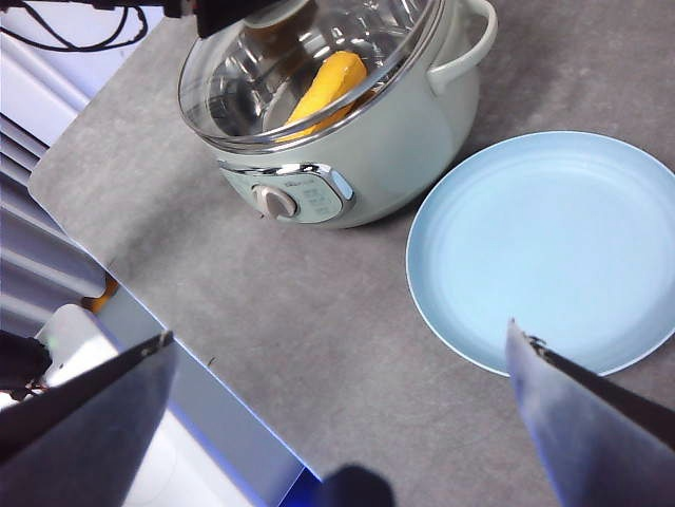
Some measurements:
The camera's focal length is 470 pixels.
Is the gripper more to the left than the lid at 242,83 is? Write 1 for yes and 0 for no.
0
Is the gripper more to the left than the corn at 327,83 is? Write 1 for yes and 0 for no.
0
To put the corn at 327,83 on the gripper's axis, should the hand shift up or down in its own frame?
up
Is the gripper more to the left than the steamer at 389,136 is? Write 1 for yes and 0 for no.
1
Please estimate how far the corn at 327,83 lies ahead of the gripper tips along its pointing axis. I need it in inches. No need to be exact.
13
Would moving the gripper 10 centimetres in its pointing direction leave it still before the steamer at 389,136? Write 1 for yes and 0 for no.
1
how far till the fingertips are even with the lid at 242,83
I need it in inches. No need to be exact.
15
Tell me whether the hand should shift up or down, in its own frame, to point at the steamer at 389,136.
up
